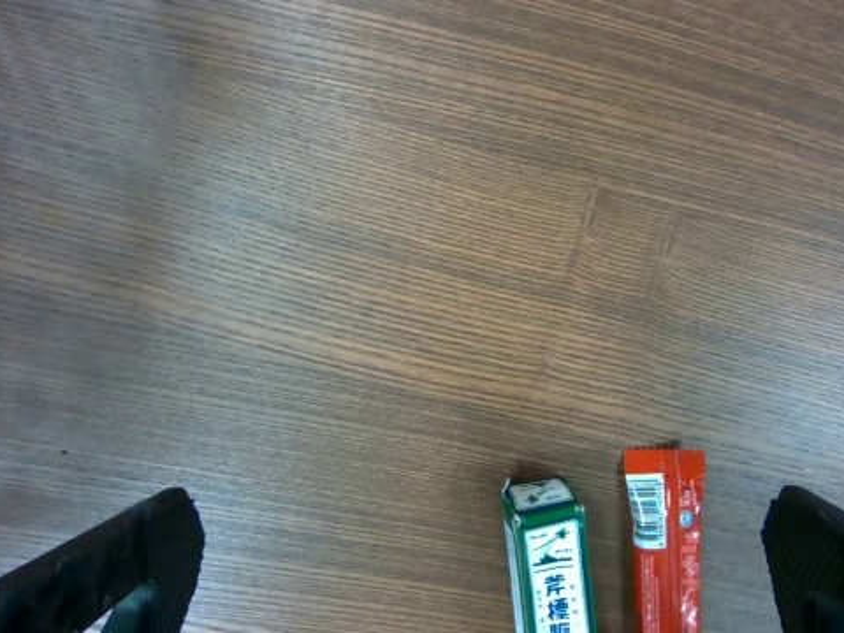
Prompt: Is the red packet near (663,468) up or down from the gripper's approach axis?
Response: down

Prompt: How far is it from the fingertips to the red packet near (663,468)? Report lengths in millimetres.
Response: 174 mm

